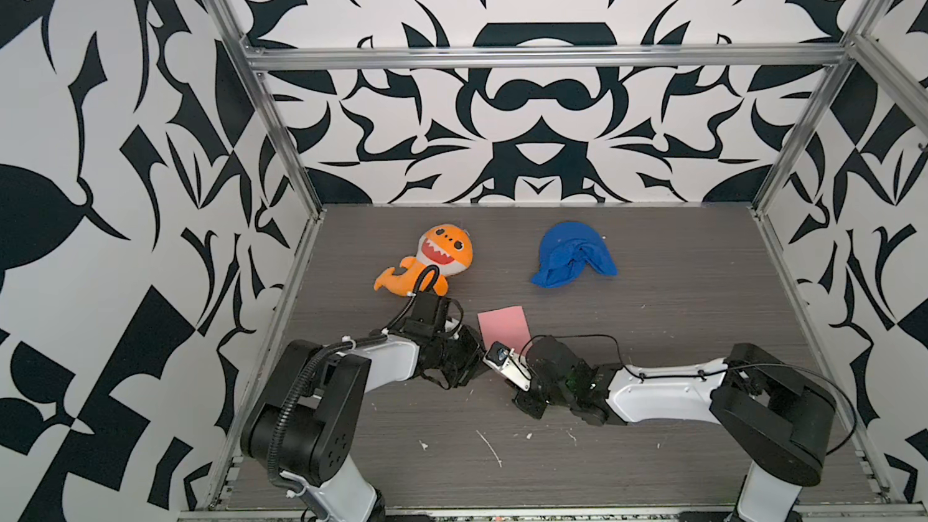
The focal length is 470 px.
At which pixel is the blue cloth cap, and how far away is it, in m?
(565, 250), 1.065 m
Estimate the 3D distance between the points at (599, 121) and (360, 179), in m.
0.62
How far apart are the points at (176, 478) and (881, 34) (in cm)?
148.6
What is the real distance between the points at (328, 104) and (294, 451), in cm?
82.6
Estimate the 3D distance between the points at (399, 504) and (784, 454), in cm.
60.9
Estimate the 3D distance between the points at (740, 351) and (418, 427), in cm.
59.6
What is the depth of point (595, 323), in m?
1.03
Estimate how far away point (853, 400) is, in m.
0.95
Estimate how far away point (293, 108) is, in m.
1.05
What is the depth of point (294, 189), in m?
1.20
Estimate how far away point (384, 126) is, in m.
1.11
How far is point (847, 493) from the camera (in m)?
0.81
